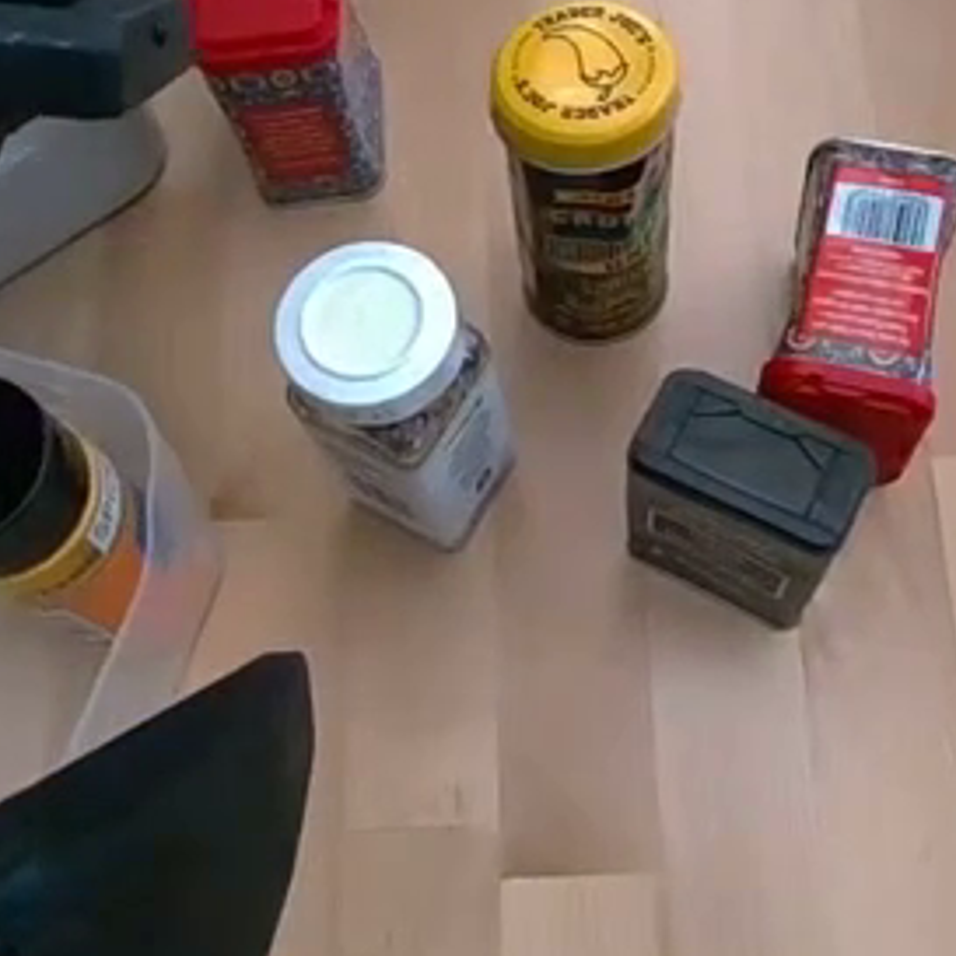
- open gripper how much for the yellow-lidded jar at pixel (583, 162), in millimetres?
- 44 millimetres
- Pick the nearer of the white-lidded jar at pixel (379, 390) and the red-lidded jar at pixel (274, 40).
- the white-lidded jar
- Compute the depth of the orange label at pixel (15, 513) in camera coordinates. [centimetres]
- 26.2 centimetres
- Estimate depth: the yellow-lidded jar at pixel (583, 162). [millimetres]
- 293 millimetres
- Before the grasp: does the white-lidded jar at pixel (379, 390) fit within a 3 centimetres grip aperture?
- no
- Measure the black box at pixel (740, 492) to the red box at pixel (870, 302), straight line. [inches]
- 2.9 inches
